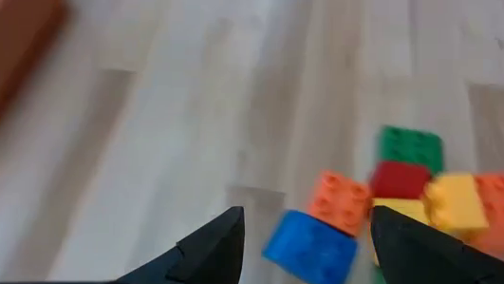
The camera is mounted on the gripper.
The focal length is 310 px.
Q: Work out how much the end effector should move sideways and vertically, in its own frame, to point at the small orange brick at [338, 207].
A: Right: 25 mm and down: 30 mm.
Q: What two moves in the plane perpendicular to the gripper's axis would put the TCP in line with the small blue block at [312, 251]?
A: Right: 8 mm and down: 46 mm.
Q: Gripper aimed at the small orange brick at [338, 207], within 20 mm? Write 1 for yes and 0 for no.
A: 0
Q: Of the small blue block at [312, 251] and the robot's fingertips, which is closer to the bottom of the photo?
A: The small blue block at [312, 251].
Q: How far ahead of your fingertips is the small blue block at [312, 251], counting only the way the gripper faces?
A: 47 mm.
